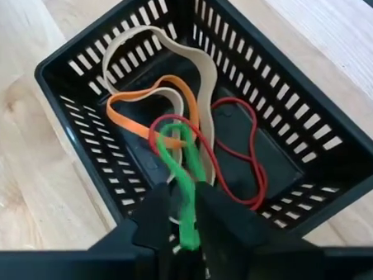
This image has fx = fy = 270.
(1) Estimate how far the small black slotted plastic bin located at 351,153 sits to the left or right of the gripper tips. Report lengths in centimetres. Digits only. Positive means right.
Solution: 7.6
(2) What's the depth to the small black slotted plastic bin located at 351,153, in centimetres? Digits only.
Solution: 11.6
